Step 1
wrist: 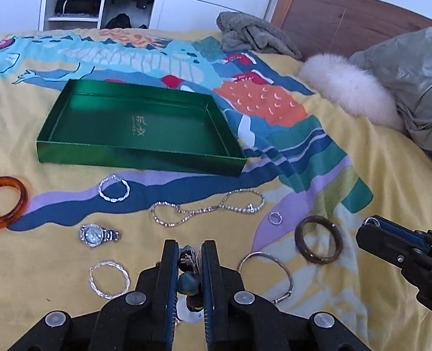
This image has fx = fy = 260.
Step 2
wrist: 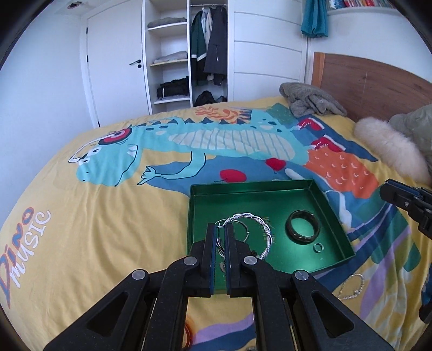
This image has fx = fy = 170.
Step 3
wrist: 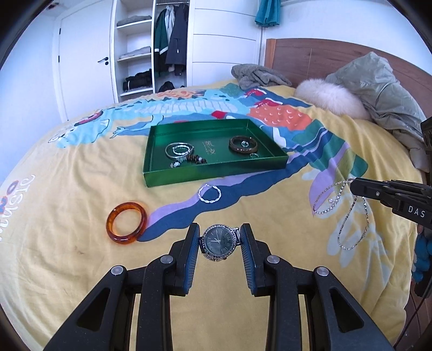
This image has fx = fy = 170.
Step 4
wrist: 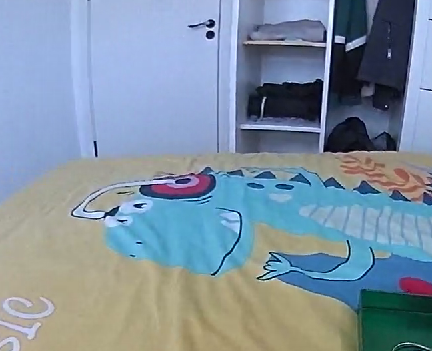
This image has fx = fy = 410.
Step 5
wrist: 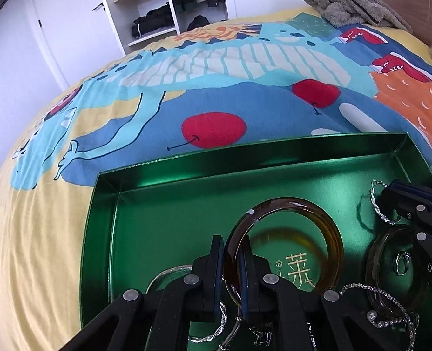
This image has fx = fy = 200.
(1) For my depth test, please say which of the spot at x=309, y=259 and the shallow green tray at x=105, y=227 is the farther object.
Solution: shallow green tray at x=105, y=227
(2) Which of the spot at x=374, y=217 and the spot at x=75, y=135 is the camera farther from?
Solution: spot at x=75, y=135
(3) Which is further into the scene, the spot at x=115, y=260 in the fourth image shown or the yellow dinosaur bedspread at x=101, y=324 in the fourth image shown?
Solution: spot at x=115, y=260 in the fourth image shown
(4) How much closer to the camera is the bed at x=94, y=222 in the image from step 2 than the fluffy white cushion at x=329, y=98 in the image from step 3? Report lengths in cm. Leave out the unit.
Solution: 14.1
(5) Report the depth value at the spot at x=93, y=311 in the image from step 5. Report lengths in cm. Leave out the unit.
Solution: 9.5
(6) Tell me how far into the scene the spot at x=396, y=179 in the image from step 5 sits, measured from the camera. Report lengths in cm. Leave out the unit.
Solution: 11.6
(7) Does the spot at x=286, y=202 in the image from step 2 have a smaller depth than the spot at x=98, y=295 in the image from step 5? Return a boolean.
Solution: false
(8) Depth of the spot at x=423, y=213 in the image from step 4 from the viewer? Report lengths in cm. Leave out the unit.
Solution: 82.5
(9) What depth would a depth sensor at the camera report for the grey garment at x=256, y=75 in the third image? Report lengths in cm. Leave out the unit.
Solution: 77.6
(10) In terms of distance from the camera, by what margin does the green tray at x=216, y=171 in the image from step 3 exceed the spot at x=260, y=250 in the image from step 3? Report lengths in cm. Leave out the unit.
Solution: 22.6
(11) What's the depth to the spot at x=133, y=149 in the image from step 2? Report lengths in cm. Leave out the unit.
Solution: 55.4
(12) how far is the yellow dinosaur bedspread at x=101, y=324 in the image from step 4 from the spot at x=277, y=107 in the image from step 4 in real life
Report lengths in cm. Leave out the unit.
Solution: 146.9
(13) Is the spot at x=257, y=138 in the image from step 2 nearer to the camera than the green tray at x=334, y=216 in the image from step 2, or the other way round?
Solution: green tray at x=334, y=216 in the image from step 2
